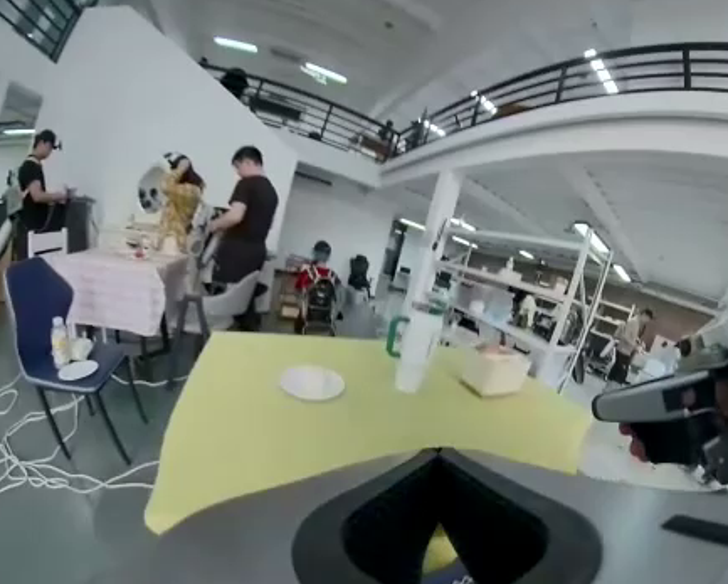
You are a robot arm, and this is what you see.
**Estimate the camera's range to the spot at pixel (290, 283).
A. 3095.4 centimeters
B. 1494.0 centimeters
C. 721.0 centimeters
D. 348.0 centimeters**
D.

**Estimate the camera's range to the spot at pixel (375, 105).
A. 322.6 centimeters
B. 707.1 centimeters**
B.

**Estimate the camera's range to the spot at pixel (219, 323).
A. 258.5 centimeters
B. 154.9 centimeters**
B.

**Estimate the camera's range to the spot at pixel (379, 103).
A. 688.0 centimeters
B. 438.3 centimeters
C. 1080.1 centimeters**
A.

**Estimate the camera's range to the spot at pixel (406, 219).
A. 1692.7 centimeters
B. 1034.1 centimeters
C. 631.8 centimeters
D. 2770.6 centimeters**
C.

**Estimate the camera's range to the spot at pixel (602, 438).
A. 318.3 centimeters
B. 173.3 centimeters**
B.

